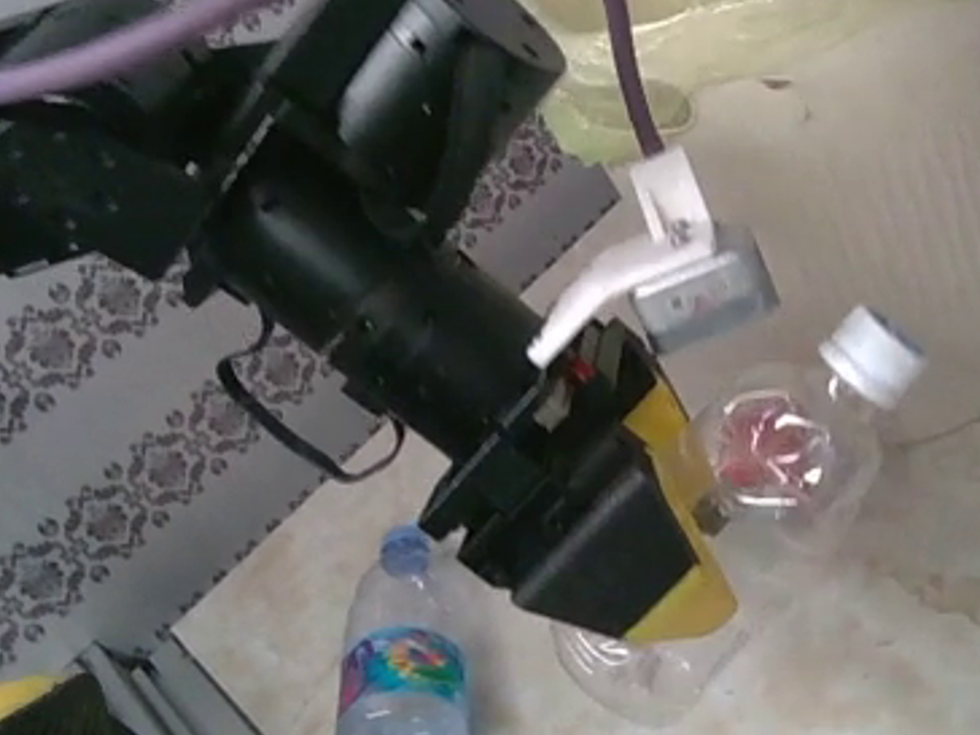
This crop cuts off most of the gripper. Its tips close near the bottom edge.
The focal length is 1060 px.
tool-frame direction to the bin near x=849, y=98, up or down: down
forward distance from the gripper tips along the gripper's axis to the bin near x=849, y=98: 15.9 in
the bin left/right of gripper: right
